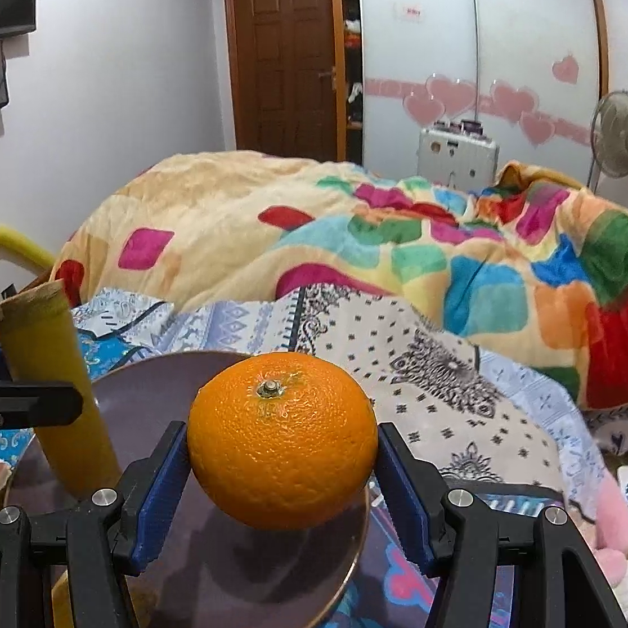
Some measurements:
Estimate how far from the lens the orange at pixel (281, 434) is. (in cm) 9.1
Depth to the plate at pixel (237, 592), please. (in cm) 12.1
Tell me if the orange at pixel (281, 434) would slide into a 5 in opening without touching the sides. Yes.
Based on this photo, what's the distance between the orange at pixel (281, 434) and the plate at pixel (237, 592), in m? 0.089
